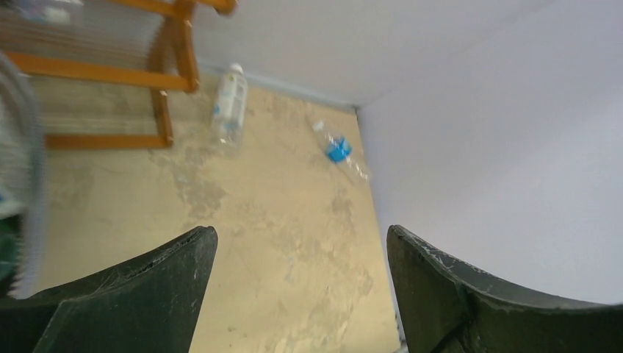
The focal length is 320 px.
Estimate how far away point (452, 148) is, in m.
0.833
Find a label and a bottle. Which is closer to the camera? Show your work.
Label: pixel (340, 148), depth ≈ 84.4 cm
Bottle: pixel (230, 106), depth ≈ 62.9 cm
Depths: 62.9 < 84.4
Closer: bottle
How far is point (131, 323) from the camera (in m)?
0.080
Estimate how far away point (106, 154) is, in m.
0.514
